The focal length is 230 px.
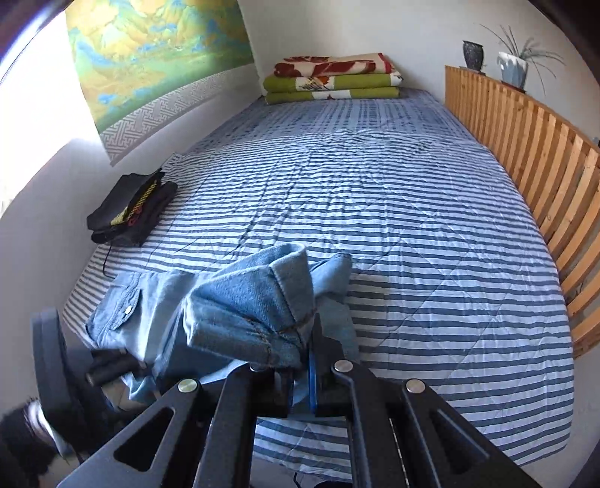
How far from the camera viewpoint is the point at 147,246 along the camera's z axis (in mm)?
537

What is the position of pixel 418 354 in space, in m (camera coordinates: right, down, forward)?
(0.150, 0.118, 0.251)

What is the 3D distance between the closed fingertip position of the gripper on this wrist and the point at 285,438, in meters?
0.193

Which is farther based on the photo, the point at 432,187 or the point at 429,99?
the point at 429,99

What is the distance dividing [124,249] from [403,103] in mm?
1397

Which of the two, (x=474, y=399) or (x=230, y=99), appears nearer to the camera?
(x=474, y=399)

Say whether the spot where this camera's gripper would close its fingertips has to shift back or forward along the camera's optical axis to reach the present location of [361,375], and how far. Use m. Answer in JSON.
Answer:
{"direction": "back", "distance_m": 0.060}

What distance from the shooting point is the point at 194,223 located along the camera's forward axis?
538 mm

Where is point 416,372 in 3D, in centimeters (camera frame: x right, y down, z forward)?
(14.4, 13.6, 23.7)

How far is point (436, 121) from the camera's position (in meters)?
0.731

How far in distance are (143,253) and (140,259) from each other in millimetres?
19

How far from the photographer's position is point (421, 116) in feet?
2.546

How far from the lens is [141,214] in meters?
0.535

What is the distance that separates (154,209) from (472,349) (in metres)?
0.792

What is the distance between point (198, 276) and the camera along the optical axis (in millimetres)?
398

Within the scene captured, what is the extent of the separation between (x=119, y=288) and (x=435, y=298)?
644mm

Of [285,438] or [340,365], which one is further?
[285,438]

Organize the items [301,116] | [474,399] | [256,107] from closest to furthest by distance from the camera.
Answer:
[474,399] → [301,116] → [256,107]

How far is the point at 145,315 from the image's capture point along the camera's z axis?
0.361 meters

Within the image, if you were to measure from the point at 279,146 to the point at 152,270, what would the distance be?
55.1cm

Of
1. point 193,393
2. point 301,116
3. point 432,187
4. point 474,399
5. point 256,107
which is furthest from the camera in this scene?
point 256,107

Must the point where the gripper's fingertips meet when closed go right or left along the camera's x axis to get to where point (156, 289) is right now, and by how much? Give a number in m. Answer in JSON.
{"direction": "left", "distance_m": 0.283}

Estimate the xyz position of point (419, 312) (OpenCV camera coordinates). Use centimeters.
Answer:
(16.5, 7.1, 28.6)

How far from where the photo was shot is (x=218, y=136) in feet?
3.382

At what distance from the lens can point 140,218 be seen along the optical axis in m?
0.534

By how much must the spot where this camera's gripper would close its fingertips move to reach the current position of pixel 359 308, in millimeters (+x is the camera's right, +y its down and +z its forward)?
(82, 28, 183)

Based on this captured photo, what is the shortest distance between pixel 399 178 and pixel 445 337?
373 millimetres
